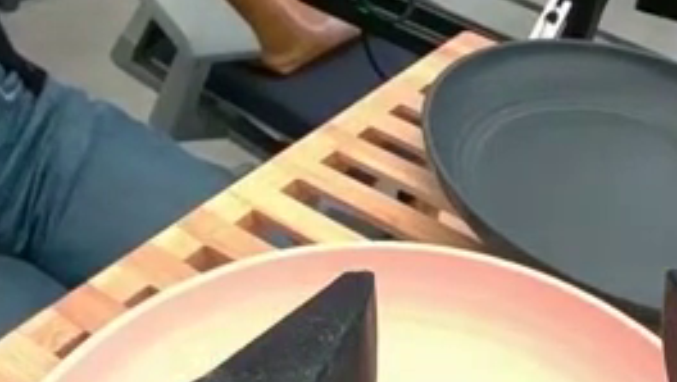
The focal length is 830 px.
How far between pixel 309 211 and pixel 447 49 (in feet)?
0.515

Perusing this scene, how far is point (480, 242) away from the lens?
316mm

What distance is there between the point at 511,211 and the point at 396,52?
0.579m

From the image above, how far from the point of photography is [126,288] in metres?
0.278

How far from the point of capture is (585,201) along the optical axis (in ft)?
1.087

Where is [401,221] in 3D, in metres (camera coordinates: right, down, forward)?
(0.025, 0.012, 0.320)

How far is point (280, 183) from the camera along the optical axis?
12.98 inches

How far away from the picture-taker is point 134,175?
0.674 meters

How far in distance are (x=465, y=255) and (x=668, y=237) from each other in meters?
0.121

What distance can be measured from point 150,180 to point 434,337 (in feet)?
1.521

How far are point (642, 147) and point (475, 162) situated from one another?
8.7cm

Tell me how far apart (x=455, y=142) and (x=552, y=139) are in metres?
0.047

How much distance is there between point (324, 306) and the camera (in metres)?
0.095

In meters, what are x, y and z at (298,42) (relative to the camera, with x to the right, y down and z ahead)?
(-0.047, -0.191, 1.074)

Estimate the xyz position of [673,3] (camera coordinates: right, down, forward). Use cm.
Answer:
(38.0, -21.3, 89.1)

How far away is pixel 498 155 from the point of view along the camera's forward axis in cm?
33.7

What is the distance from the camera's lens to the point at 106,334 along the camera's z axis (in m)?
0.224

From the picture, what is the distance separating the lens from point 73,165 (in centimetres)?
66.3
